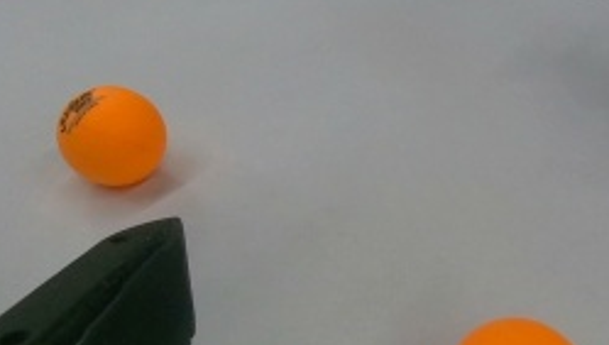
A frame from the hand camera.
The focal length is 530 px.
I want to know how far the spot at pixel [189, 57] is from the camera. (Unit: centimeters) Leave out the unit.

33.5

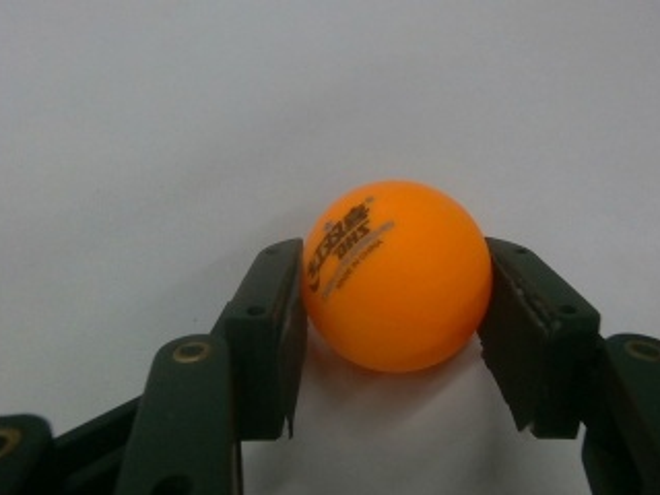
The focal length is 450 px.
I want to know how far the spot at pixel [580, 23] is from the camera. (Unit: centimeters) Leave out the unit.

17.1

